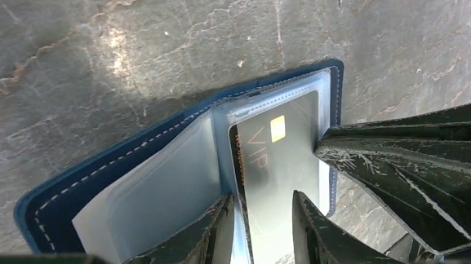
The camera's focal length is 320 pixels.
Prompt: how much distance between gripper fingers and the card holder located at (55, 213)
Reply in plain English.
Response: Measured at the fingertips, my distance to the card holder located at (55, 213) is 8 centimetres.

